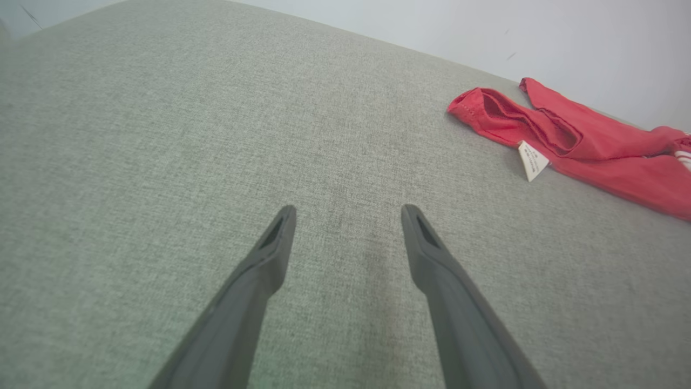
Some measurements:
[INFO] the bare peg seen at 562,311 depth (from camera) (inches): Not found
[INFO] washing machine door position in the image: Not in this picture
